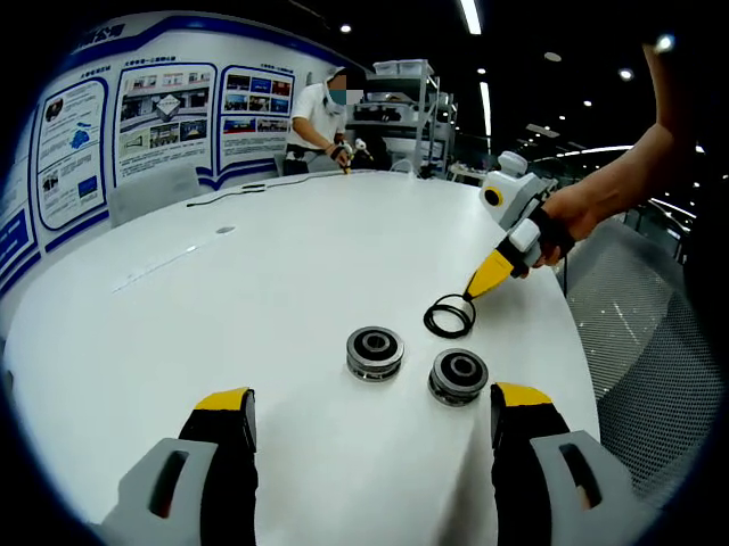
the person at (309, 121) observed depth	118.8 centimeters
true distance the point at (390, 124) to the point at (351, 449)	256.2 centimeters
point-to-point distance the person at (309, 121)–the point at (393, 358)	148.8 centimeters
